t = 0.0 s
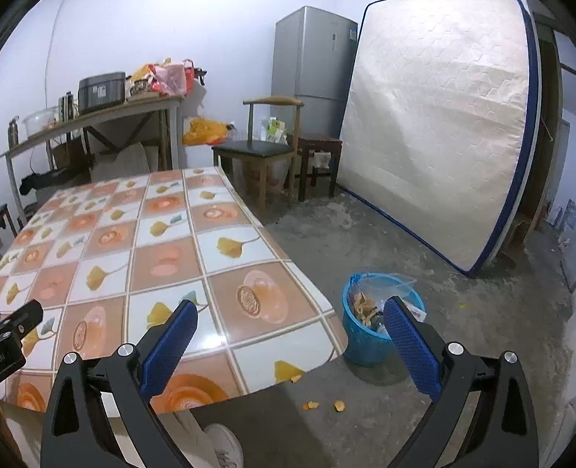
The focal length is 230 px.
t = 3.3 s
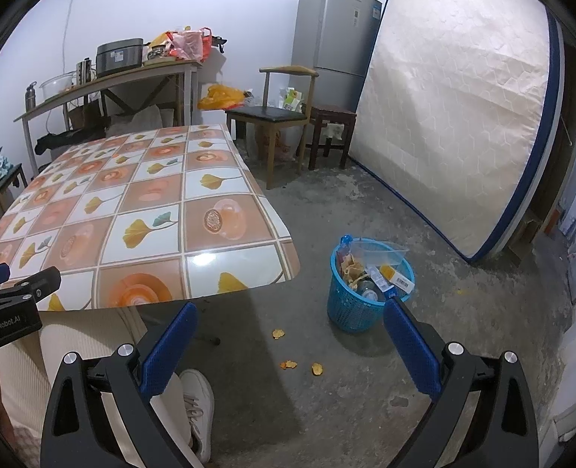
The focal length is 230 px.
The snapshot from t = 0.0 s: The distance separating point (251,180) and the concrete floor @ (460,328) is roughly 153.7 centimetres.
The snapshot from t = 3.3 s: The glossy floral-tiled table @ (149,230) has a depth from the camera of 22.6 centimetres.
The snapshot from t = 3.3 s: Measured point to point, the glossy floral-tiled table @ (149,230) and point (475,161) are 134.6 centimetres apart.
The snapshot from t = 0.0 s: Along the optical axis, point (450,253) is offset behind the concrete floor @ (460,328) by 38.0 centimetres.
